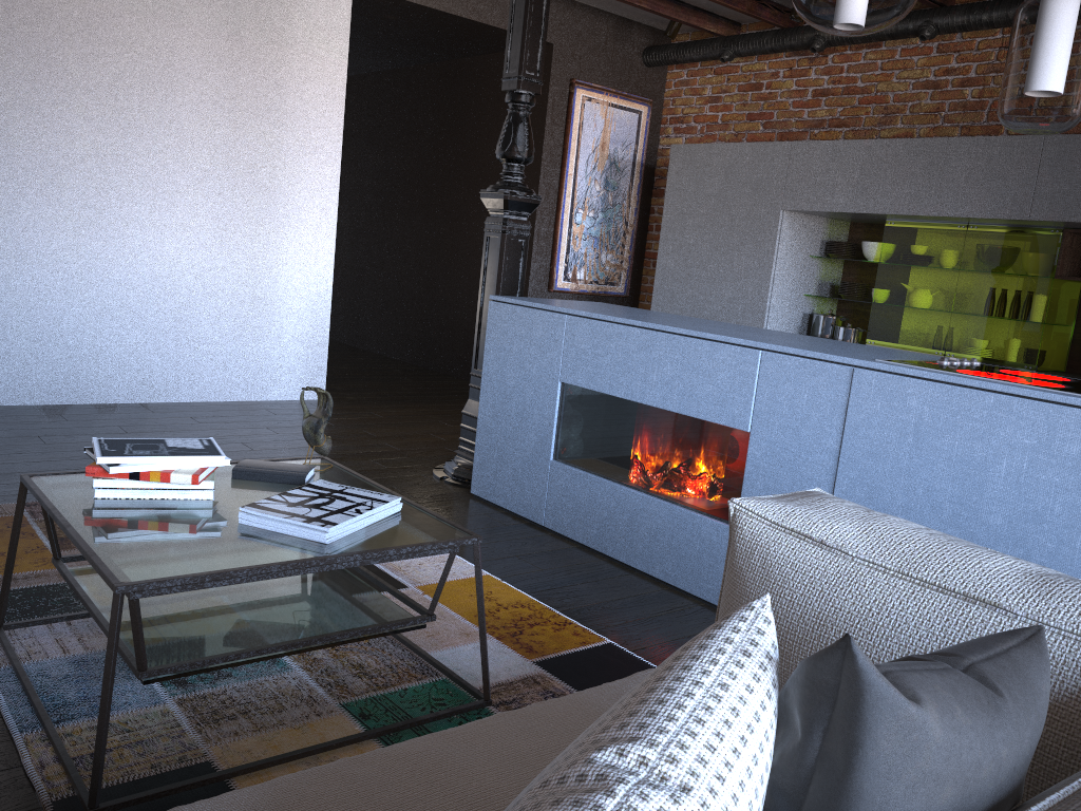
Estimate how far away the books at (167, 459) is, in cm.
214.7
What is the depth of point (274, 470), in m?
2.341
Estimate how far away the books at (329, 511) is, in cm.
207.2
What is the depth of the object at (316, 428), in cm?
246.9
